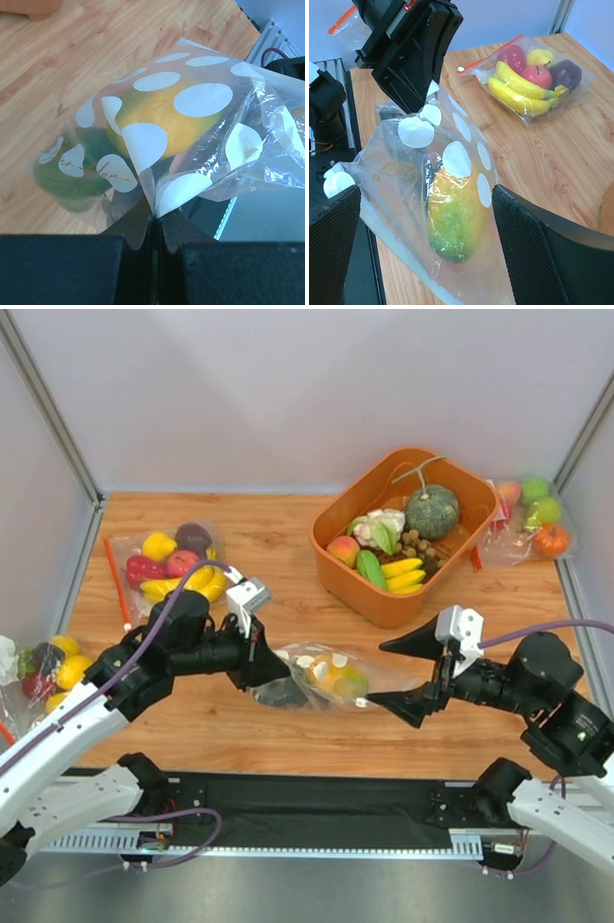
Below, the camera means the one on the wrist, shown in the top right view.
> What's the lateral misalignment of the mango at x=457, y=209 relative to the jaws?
right: 0.023 m
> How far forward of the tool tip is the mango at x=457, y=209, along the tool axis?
0.020 m
